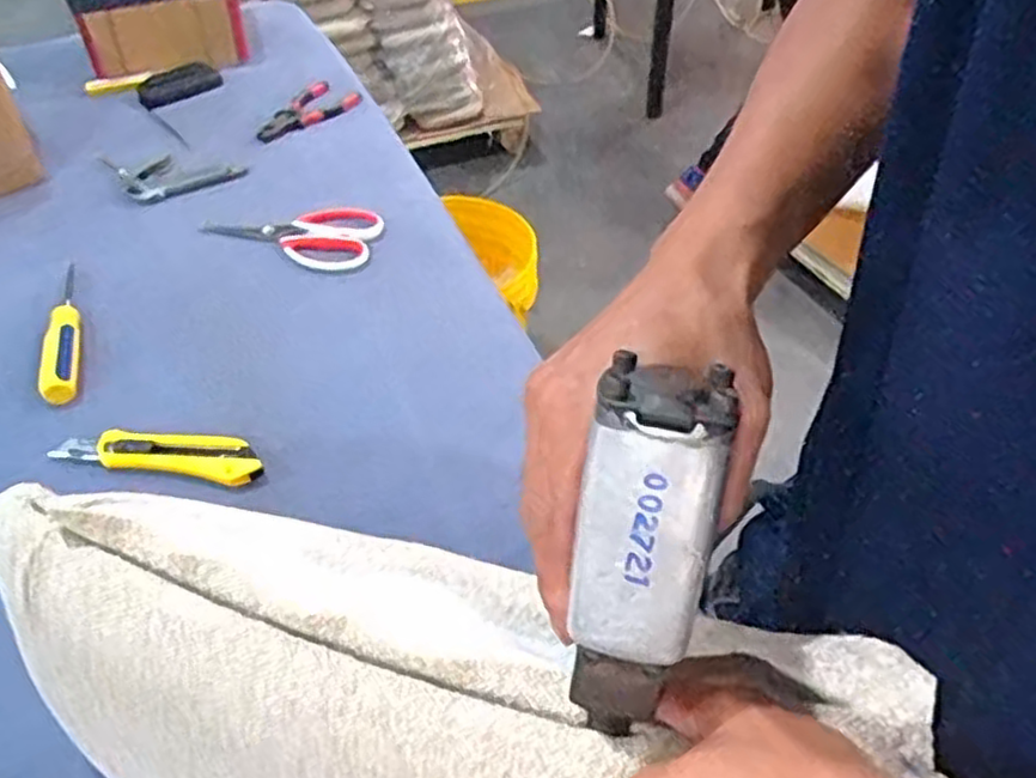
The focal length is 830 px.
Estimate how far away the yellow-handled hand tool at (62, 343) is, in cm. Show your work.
Edge pixels: (71, 263), (57, 406)
Actual size parallel to the image plane ≈ 13.3 cm
Apparent size = √((71 − 57)² + (406 − 263)²) = 144 px
Depth = focal length × actual size / apparent size = 830 × 13.3 / 144 = 76.7 cm
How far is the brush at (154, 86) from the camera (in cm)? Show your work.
Edge pixels: (90, 96), (220, 73)
Actual size parallel to the image plane ≈ 17.8 cm
Apparent size = √((220 − 90)² + (96 − 73)²) = 132 px
Depth = focal length × actual size / apparent size = 830 × 17.8 / 132 = 111.9 cm
